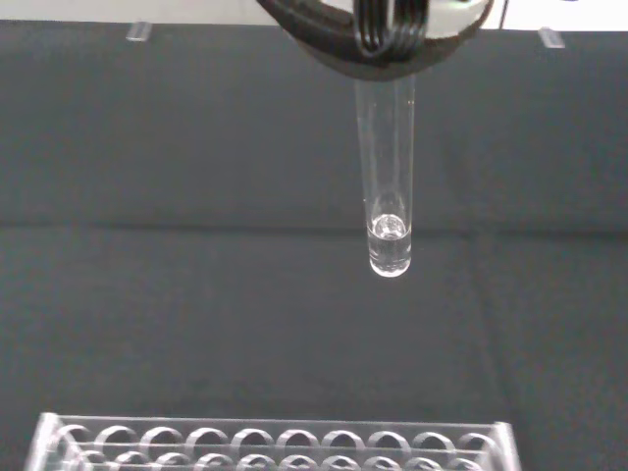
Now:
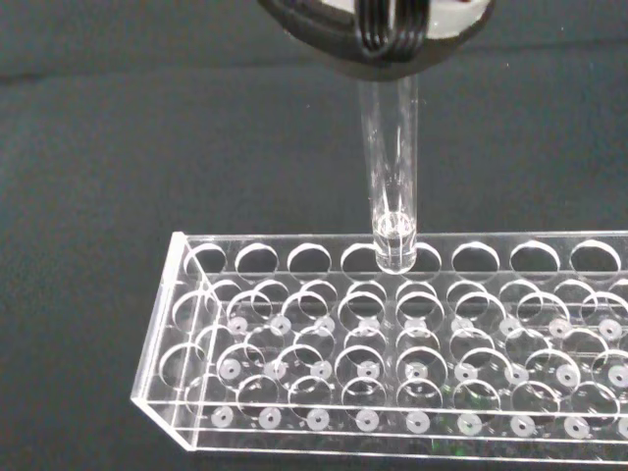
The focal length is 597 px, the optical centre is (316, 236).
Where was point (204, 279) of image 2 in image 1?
[69, 449]
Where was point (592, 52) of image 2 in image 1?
[421, 240]
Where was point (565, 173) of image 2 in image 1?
[392, 347]
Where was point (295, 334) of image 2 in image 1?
out of view
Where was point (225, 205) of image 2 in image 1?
[101, 365]
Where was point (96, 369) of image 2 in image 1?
out of view
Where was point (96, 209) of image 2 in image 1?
out of view
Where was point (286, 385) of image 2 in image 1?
out of view
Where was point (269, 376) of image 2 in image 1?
out of view
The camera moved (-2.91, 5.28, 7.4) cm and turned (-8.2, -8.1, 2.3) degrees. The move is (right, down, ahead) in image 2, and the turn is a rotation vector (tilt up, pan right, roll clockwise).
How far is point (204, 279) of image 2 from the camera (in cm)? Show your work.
Same point in image 1: (69, 449)
Lens distortion: small
With the camera's turn undone = (69, 449) rotated by (8.2, 8.1, -2.3) degrees = (177, 357)
Shift in y = 357 − 279 = 78 px
Pixels from centre = 357 − 236 = 121 px
Depth = (focal length × move down − pixels from centre × move ahead) / shift = (597 × 5.28 − 121 × 7.4) / 78 = (3152.16 − 895.4) / 78 = 2256.76 / 78 = 28.9 cm
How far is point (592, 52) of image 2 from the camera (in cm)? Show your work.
Same point in image 1: (421, 240)
Lens distortion: small
With the camera's turn undone = (421, 240) rotated by (8.2, 8.1, -2.3) degrees = (511, 146)
Shift in y = 146 − 52 = 94 px
Pixels from centre = 146 − 236 = -90 px
Depth = (focal length × move down − pixels from centre × move ahead) / shift = (597 × 5.28 − (-90) × 7.4) / 94 = (3152.16 − (-666)) / 94 = 3818.16 / 94 = 40.6 cm
